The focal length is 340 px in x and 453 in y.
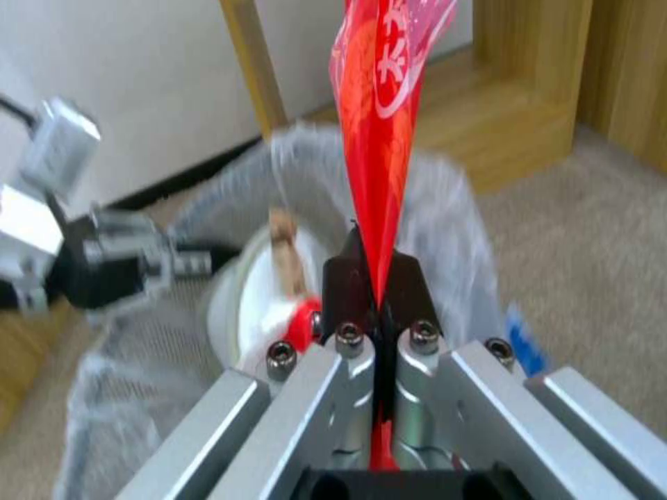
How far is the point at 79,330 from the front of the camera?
82.3 cm
